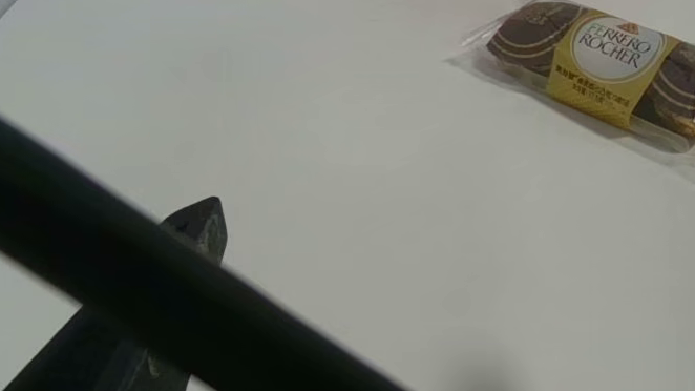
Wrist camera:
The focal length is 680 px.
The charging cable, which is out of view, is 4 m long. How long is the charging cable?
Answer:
4 m
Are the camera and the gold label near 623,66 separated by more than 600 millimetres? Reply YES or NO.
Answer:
NO
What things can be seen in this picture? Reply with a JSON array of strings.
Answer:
["pack of Ferrero Rocher chocolates", "black gripper finger", "black diagonal bar", "white surface"]
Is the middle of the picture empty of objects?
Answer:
Yes, it's just bare surface.
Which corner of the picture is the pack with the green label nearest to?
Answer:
The label on the pack is gold rather than green, and the pack is nearest the top right corner.
